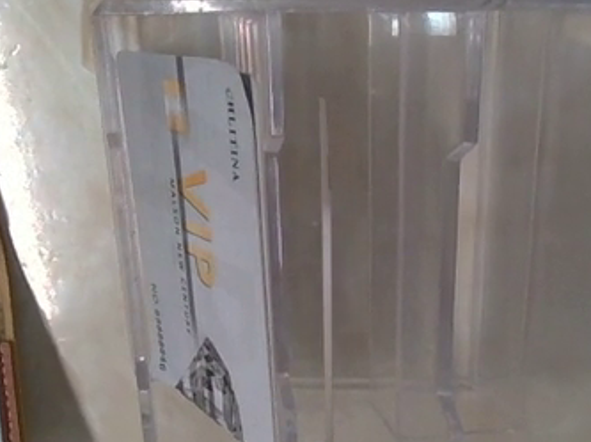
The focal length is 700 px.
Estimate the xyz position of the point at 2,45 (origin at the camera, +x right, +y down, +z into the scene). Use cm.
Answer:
(-7.2, -4.3, 17.5)

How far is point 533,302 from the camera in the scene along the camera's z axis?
0.183m

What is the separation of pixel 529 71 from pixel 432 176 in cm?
3.4

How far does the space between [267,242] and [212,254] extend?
0.037 m

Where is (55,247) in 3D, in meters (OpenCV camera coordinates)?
(-0.065, 0.007, 0.192)

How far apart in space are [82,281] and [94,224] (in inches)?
0.69

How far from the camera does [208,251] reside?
0.150 metres

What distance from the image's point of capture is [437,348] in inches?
7.47

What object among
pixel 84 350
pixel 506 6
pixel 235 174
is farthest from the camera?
pixel 84 350

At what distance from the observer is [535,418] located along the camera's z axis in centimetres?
19.4

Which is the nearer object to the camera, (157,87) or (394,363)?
(157,87)

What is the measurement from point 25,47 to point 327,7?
0.075m

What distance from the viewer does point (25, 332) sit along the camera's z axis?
20.2cm

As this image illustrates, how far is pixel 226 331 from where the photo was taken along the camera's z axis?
0.494ft

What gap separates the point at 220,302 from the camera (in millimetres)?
150

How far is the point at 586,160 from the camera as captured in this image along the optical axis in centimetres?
16.9

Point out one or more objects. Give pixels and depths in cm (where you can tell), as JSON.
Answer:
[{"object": "credit card", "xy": [327, 284], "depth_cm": 18.7}, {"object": "clear tray", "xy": [577, 233]}]

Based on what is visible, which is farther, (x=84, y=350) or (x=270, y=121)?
(x=84, y=350)
